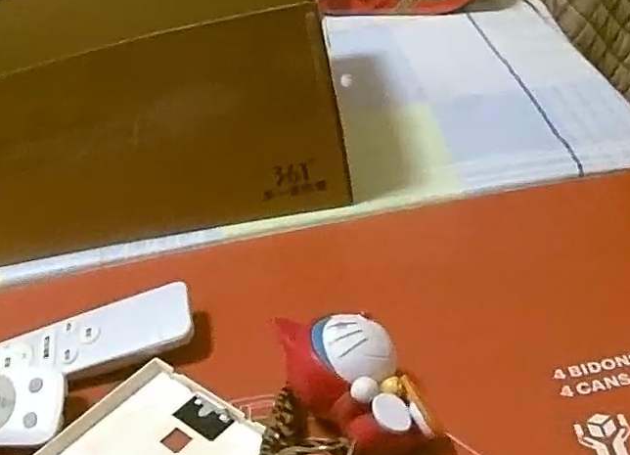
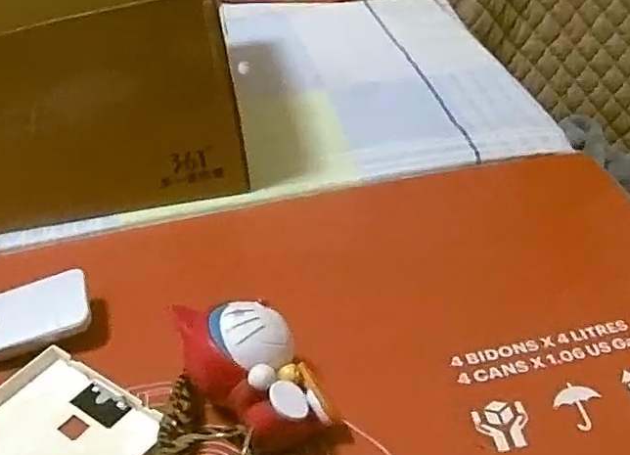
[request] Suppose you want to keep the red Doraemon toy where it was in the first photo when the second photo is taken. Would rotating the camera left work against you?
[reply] no
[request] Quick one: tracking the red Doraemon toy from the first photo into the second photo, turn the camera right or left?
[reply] left
